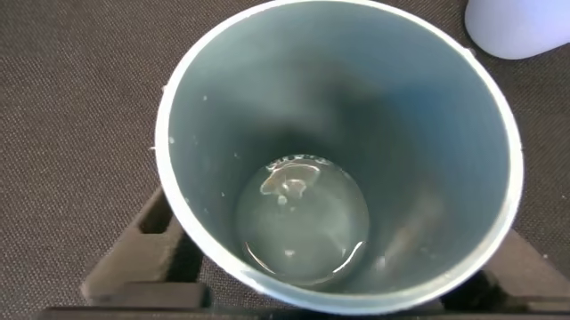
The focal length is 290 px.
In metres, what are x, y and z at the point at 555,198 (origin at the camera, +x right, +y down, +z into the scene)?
(0.152, 0.022, 0.157)

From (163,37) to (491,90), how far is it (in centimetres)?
17.9

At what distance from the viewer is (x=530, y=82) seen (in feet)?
0.573

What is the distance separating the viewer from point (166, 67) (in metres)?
0.176

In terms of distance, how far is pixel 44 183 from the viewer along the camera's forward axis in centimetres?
15.6

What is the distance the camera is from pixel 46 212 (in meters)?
0.152

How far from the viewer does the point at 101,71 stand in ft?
0.573

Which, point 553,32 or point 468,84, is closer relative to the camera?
point 468,84

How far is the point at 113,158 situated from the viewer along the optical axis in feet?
0.526

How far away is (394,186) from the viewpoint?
0.107 m

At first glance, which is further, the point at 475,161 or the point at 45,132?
the point at 45,132

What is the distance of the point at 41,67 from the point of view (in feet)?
0.576

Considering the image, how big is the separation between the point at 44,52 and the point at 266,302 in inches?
7.87

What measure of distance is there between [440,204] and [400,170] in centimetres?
2.4

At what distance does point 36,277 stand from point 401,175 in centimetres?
17.9

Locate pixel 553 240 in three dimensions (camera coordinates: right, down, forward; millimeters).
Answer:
(145, 43, 151)

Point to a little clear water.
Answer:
(303, 226)

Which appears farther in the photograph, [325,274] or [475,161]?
[325,274]
